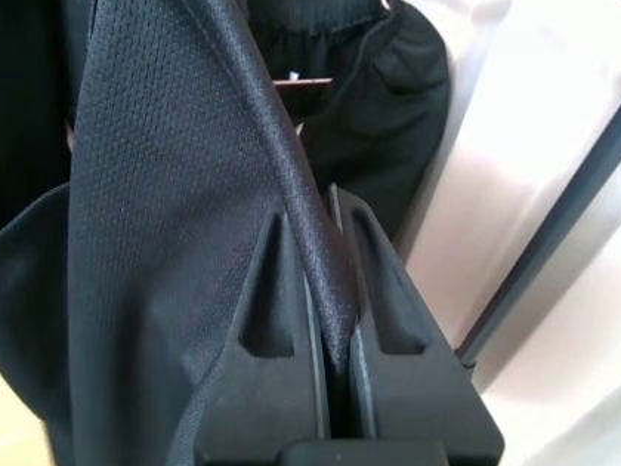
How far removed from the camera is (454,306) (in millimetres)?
765

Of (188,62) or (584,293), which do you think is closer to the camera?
(188,62)

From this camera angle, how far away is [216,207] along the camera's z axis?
133 mm

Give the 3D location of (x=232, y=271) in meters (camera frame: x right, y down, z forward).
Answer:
(-0.022, 0.011, 0.138)

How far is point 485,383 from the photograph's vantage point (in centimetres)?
72.1

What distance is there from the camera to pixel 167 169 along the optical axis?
0.130 meters

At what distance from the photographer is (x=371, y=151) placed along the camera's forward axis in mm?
578

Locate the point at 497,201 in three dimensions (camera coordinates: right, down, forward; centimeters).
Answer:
(23.5, -3.9, 61.6)

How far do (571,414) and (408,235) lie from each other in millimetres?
350

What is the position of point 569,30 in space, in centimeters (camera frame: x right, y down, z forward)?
(24.7, -19.3, 46.5)

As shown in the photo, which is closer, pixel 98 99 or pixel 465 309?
pixel 98 99

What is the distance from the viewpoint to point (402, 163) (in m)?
0.587

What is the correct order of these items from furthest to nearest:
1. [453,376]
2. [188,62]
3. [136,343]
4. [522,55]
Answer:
[522,55]
[136,343]
[188,62]
[453,376]

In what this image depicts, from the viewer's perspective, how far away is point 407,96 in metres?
0.530

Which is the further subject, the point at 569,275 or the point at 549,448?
the point at 549,448

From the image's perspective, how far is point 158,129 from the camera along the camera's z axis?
0.124m

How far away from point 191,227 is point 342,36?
435mm

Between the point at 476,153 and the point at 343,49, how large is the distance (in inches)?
8.10

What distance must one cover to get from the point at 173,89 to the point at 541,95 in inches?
19.36

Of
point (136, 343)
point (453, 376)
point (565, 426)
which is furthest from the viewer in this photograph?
point (565, 426)

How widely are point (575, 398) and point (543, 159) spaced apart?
363 mm

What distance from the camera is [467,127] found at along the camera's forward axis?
22.68 inches

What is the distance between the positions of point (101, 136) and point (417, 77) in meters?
0.449
